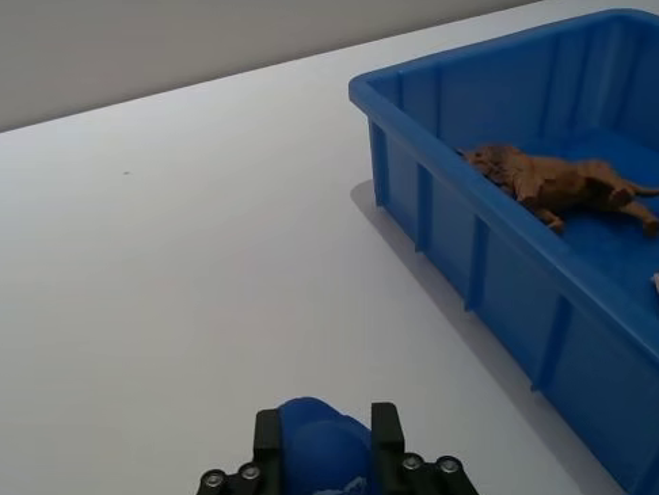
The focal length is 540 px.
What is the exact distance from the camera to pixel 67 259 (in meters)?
0.284

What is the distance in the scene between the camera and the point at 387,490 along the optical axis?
0.145 meters

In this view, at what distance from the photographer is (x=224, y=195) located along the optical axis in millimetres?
327

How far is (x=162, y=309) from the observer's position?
0.824ft

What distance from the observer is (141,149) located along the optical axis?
0.378m

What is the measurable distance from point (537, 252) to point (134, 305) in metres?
0.183

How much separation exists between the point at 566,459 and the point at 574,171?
13.5 cm

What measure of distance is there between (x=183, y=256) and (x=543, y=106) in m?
0.223

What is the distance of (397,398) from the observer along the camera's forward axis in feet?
0.689

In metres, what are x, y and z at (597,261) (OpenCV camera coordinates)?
(0.118, 0.006, 0.242)

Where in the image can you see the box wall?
[501,248]

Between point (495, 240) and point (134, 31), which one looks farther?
point (134, 31)

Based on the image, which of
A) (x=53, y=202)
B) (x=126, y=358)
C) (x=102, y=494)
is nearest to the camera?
(x=102, y=494)

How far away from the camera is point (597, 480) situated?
17.9cm

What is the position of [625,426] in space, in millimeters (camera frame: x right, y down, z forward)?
(87, 53, 161)

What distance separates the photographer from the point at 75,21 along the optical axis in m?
0.419

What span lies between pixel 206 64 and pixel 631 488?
0.441 meters

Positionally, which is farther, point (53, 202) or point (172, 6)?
point (172, 6)

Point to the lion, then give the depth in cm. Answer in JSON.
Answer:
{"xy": [555, 175], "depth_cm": 25.6}
